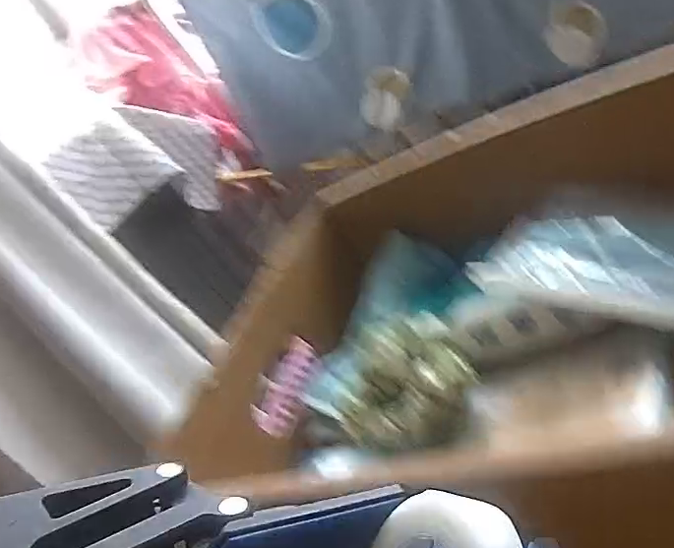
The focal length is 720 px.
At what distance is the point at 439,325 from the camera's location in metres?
0.411

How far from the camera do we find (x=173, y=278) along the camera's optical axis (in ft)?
5.169

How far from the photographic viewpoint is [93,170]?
1.511 meters

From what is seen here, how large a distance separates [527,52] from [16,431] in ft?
4.525

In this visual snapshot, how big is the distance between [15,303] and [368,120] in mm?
1106

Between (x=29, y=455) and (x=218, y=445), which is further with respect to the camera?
(x=29, y=455)

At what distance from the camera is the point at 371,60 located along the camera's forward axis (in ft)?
6.102

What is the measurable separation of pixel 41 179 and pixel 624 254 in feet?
3.705

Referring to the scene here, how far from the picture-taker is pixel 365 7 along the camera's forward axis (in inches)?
69.95

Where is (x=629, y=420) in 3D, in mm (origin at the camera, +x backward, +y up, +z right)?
(-314, -66, 133)

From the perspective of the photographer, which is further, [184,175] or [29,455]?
[184,175]

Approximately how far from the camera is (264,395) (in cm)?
45.5

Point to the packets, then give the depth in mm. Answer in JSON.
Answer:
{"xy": [647, 272], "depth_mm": 353}

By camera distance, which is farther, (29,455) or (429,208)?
(29,455)

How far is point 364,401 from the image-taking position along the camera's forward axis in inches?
16.19

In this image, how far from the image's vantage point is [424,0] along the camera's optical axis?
170.9 cm

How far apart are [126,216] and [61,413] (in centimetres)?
46.9

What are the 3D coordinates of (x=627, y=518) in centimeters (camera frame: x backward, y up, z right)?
(-20.3, -7.4, 8.7)
